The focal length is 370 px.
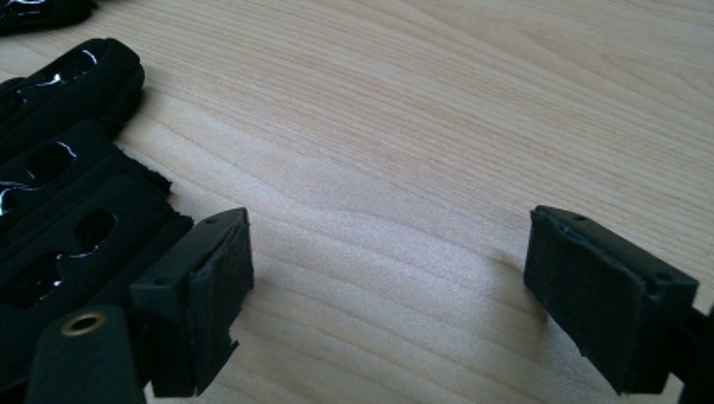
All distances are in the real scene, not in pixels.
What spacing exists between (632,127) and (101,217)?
175mm

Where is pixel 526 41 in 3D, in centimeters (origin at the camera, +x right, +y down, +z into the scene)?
(7.2, -6.8, 15.5)

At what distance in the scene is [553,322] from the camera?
3.89 inches

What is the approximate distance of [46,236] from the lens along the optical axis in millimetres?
91

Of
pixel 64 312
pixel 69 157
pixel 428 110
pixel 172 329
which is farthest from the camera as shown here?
pixel 428 110

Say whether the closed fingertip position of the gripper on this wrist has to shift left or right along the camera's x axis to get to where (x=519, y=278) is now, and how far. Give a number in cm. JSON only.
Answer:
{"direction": "right", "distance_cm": 3.8}

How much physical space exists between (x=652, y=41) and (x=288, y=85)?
0.512 feet

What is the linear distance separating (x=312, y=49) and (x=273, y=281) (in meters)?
0.10

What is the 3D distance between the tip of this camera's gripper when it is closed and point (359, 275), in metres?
0.02

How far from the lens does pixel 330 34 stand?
0.16 metres

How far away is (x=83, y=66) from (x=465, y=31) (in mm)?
146

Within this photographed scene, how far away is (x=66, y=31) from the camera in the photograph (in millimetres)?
157

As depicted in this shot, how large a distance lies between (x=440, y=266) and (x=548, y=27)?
124mm

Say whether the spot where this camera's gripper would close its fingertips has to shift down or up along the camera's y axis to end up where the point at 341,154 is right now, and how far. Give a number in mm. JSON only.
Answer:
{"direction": "up", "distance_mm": 23}

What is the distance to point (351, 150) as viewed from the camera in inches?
4.97

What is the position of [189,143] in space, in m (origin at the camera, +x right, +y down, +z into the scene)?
(-0.058, -0.020, 0.127)

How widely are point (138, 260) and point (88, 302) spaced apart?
0.046ft

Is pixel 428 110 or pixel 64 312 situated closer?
pixel 64 312

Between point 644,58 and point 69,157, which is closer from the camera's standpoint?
point 69,157

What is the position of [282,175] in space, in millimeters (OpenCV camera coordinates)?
(-25, -9, 121)

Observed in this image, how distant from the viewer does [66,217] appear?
9.4cm

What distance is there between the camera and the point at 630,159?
12.6 cm

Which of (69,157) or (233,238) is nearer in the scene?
(233,238)

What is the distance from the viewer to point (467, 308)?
0.10 m

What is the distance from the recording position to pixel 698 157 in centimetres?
12.6

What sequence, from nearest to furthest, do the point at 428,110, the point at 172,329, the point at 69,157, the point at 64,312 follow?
the point at 172,329, the point at 64,312, the point at 69,157, the point at 428,110

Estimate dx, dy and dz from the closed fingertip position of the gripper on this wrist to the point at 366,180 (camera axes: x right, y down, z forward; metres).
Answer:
(-0.006, -0.013, 0.008)
